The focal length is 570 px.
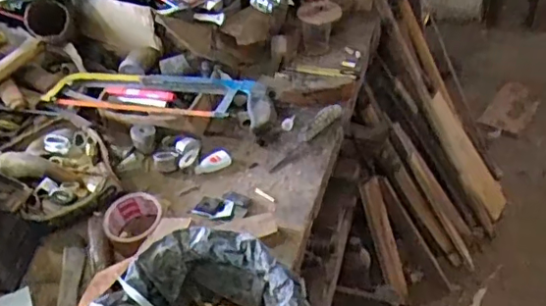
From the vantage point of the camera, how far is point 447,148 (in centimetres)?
165.7

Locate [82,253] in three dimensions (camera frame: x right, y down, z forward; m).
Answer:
(-0.284, 0.150, 0.847)

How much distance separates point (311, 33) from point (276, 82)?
0.610 feet

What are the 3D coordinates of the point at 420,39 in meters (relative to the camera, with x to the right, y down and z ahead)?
(0.450, -0.346, 1.728)

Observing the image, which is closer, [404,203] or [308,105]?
[308,105]

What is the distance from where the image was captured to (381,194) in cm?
147.4

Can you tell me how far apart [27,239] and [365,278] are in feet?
3.03

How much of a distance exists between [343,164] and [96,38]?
653 mm

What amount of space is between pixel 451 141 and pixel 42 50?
1149 millimetres

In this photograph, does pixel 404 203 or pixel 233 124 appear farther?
pixel 404 203

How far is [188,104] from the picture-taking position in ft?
3.37

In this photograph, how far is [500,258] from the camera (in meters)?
1.59

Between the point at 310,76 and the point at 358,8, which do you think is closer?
the point at 310,76

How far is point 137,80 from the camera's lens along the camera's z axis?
104.8 centimetres

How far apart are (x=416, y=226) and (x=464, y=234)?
14.7 cm

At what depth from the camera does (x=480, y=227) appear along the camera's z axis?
1591 mm

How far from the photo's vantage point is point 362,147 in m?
1.49

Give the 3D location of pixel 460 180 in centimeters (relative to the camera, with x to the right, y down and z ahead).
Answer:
(54.9, 8.2, 166.4)

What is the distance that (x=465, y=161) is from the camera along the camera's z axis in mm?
1697

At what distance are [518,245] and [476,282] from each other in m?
0.16

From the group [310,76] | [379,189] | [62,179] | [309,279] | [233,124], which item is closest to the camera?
[62,179]

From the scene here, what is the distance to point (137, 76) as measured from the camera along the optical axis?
1051mm

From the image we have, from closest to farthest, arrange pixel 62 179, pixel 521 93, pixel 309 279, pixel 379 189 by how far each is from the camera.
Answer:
pixel 62 179, pixel 309 279, pixel 379 189, pixel 521 93
